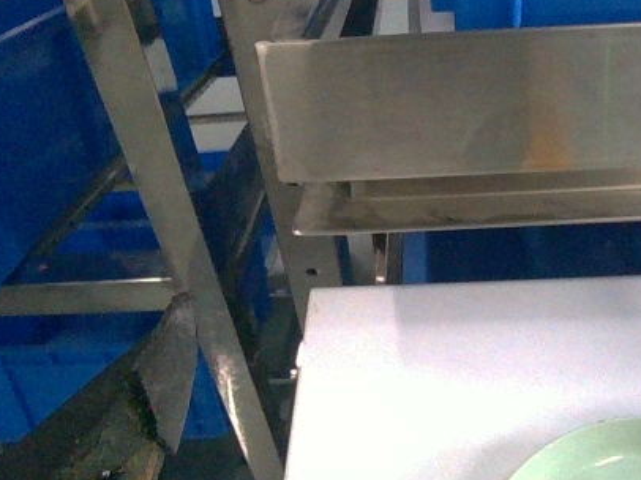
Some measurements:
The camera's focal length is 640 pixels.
From the viewpoint of this photo, point 367,182 is 33.4cm away.
The distance separating point 130,299 and point 367,182 is roughly 29.3cm.
From the viewpoint of this photo, point 157,446 is 9.3cm away.
Point 594,210 sits 30.5cm from the camera.
The distance from the camera to point 130,299 exceeds that to point 147,354 by 45.8cm.
Point 149,427 has a depth from the camera of 9.1cm.
From the lens, point 284,150 is about 29.5cm away.
